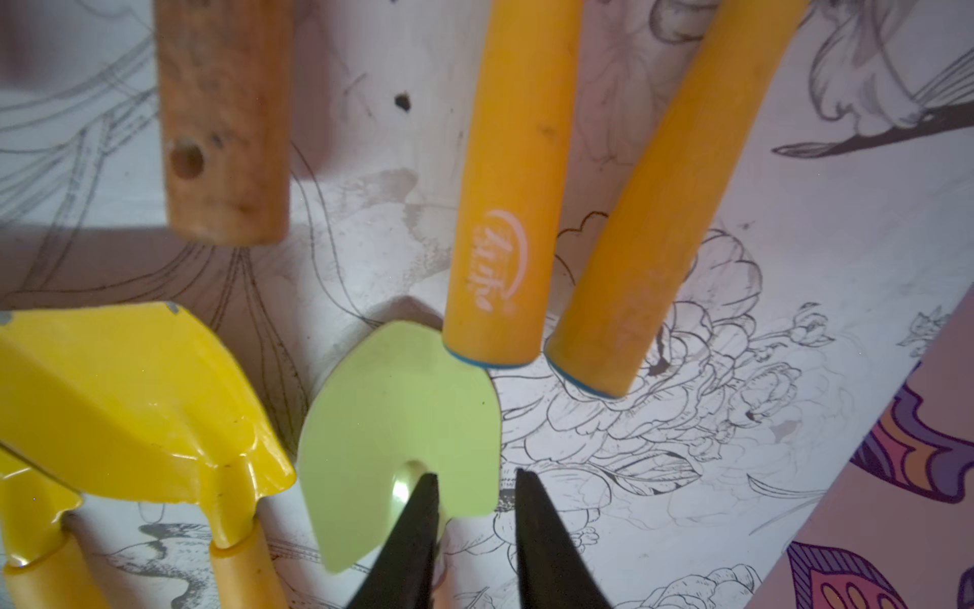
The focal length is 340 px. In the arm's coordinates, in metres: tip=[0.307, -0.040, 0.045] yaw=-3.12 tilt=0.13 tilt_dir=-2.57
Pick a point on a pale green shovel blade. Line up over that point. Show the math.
Pale green shovel blade: at (401, 416)
Spot straight below the gripper: (470, 407)
Gap right in the picture: about -0.025 m
Gap up in the picture: about 0.000 m
Picture right, in the arm's axes = (cos(yaw), sin(yaw)) = (cos(-3.12), sin(-3.12)) = (-1.000, -0.022)
Picture up, in the arm's axes = (-sin(yaw), cos(yaw)) = (0.022, -1.000)
Move = gap right * picture right + gap up * picture up = -0.025 * (-1.000, -0.022) + 0.000 * (0.022, -1.000) = (0.025, 0.001) m
New position = tip + move = (0.307, -0.040) + (0.025, 0.001) = (0.332, -0.039) m
Distance to move = sqrt(0.025^2 + 0.001^2) = 0.025 m
Lined up to begin with (within 0.02 m)? 0.025 >= 0.02, so no
